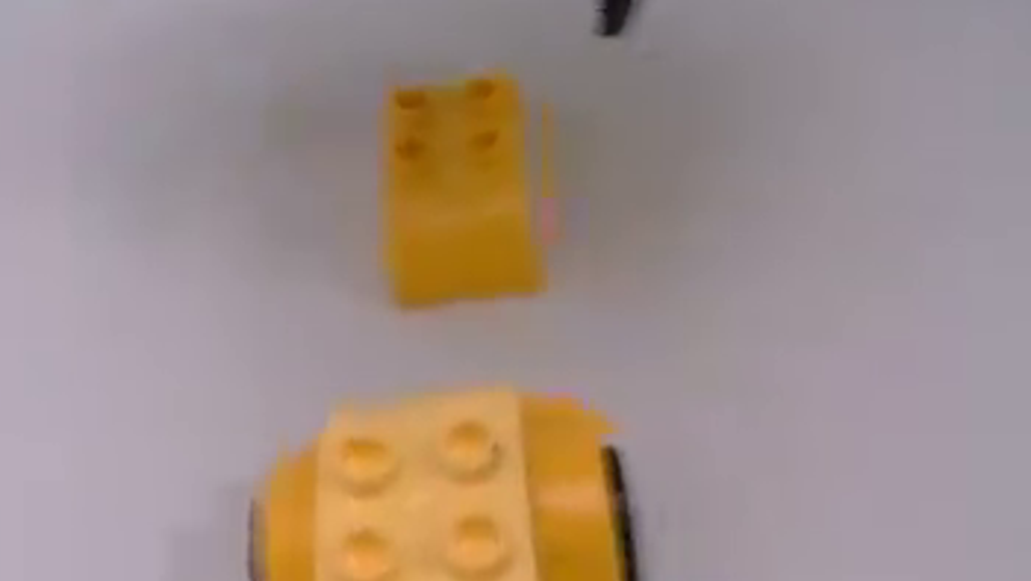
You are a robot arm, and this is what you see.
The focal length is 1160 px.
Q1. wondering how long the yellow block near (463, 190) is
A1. Somewhere around 0.048 metres.

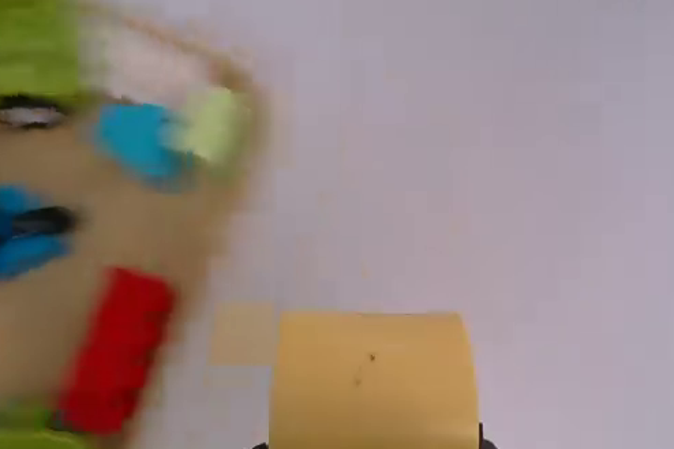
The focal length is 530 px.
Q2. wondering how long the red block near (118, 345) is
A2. Somewhere around 0.068 metres.

